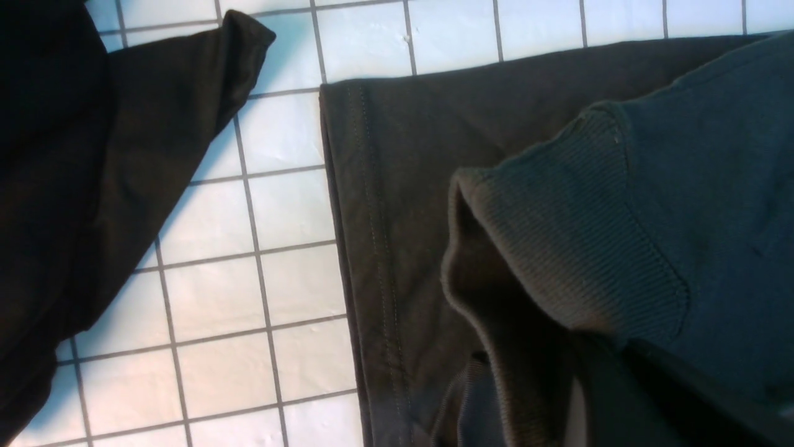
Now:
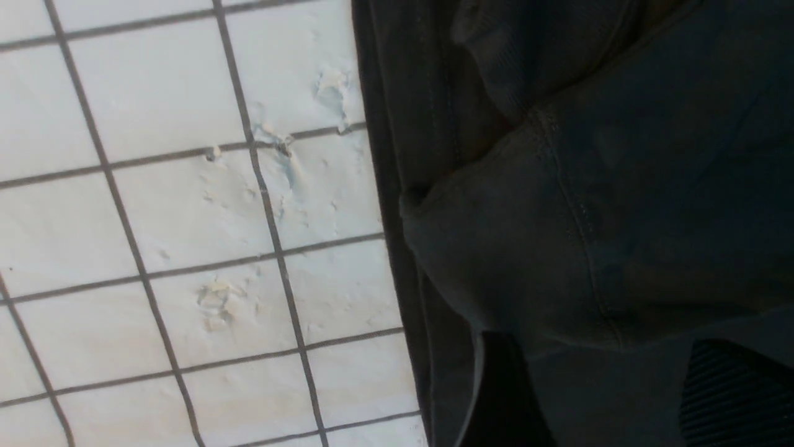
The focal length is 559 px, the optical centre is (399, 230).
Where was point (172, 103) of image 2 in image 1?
out of view
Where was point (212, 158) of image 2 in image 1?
out of view
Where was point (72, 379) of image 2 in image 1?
out of view
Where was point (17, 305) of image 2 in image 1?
out of view
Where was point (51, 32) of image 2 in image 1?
out of view
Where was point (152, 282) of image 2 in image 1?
out of view
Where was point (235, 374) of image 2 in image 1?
out of view
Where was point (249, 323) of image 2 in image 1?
out of view
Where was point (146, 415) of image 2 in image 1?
out of view
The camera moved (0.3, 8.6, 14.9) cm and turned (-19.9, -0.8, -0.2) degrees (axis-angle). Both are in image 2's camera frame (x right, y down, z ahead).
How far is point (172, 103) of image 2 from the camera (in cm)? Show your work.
Same point in image 1: out of view, so can't triangulate
Depth by eye ≈ 17.7 cm
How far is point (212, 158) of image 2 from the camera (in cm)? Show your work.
Same point in image 1: out of view, so can't triangulate
Depth by eye ≈ 18.4 cm
